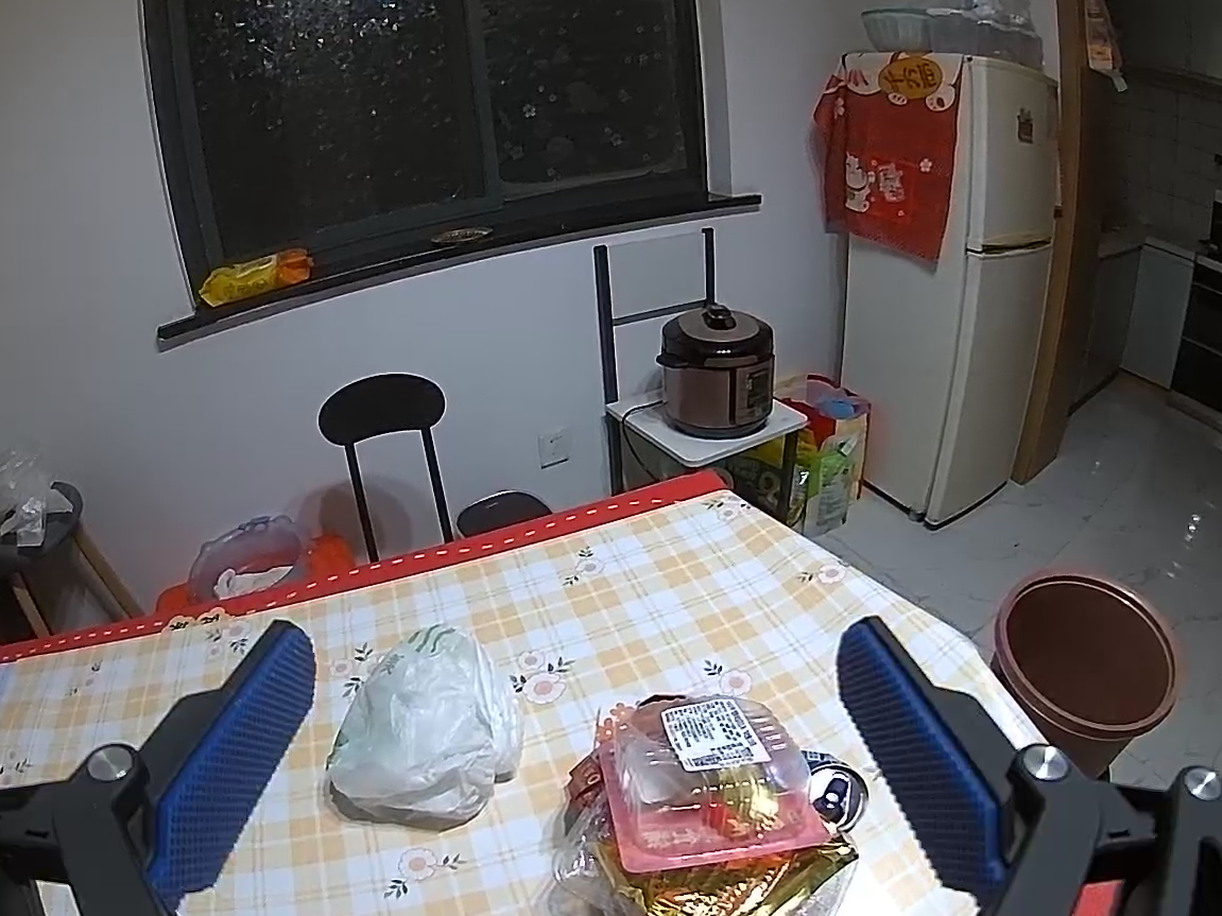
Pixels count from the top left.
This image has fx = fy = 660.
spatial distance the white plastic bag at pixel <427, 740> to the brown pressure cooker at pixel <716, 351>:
1.2 meters
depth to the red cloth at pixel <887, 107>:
1.5 meters
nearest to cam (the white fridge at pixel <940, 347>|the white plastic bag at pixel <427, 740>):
the white plastic bag
